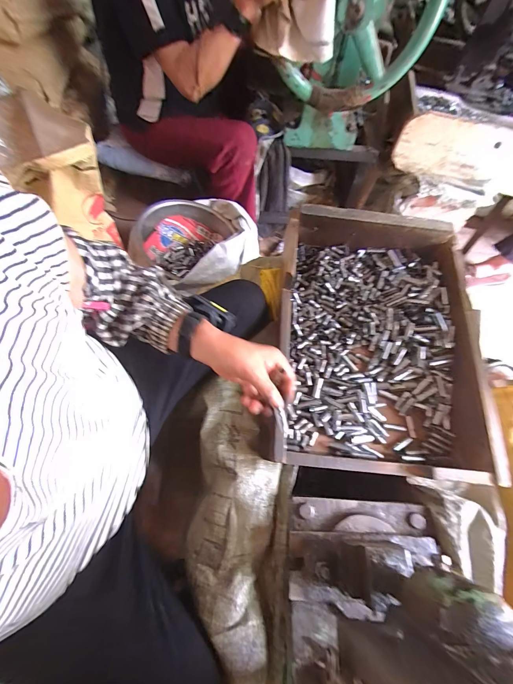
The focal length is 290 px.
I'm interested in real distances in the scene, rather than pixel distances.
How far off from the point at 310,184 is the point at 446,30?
794 mm

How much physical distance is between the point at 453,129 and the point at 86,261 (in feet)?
3.239

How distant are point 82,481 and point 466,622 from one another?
34.0cm

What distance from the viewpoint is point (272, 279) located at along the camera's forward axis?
0.611 metres

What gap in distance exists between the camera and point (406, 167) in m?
0.869

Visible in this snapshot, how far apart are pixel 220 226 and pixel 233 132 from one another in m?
0.261

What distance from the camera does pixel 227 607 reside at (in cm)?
38.3

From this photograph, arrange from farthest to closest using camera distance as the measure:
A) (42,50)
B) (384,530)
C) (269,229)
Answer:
(269,229) → (42,50) → (384,530)

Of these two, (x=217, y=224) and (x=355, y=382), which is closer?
(x=355, y=382)

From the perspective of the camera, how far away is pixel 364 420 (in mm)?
493

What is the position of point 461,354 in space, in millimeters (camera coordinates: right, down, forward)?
(363, 23, 505)

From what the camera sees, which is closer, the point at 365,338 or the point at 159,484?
the point at 365,338

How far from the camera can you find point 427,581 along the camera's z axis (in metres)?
0.245

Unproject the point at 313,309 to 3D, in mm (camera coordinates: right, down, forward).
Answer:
(110, -64, 554)

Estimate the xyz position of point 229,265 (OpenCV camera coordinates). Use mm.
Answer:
(-75, -218, 810)

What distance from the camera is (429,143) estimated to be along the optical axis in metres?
0.815

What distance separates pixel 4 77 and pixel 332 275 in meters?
1.033

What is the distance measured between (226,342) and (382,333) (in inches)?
13.02

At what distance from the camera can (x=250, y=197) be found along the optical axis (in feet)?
3.139

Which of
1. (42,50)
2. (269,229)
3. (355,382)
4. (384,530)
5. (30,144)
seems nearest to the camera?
(384,530)

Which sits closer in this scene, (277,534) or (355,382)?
(277,534)

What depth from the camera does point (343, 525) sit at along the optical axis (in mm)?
408

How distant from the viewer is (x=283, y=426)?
0.371m
